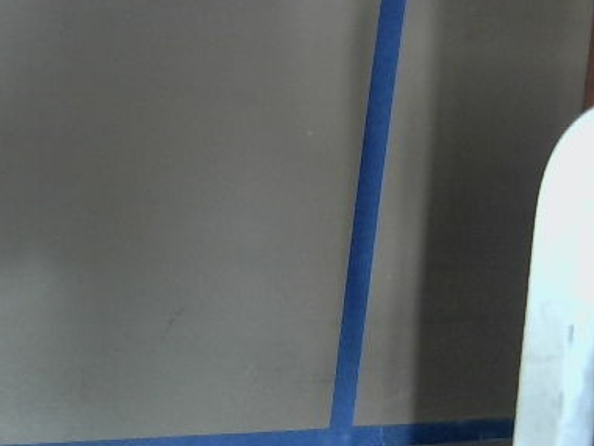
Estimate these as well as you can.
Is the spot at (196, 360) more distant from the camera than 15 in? No
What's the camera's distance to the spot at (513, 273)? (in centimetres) 31.5 cm
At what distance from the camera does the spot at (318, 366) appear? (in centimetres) 29.8 cm
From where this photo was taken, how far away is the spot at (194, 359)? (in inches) 11.1 in
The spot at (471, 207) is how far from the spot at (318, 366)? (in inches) 3.5 in
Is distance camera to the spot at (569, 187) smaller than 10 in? Yes
